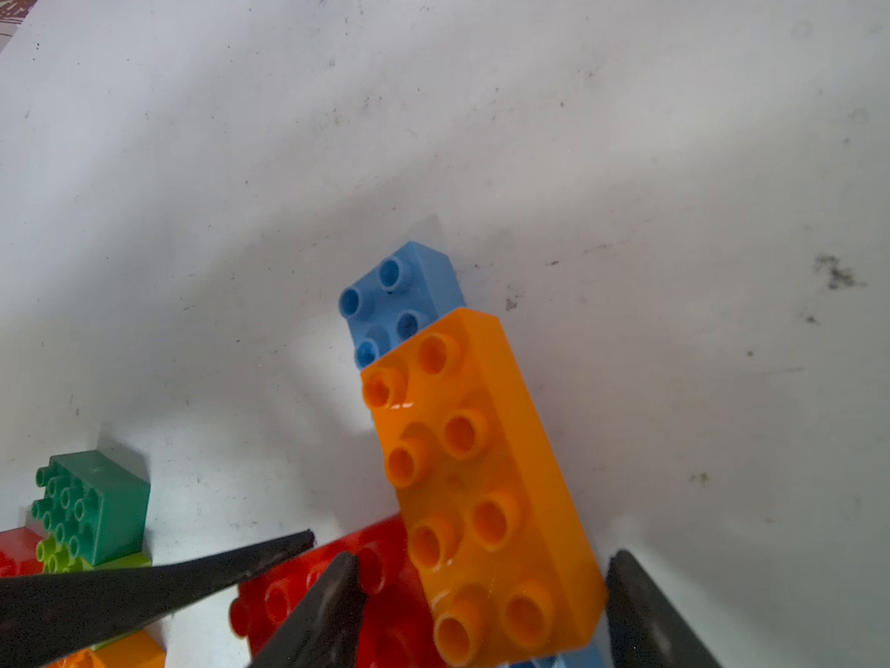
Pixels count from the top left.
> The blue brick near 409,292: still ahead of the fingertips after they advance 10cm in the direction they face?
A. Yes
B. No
B
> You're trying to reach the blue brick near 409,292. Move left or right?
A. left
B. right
A
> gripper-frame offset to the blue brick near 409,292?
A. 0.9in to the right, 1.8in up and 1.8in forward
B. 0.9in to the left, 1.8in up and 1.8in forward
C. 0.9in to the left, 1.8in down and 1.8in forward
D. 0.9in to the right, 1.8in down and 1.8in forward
B
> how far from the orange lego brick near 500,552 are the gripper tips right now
0.7in
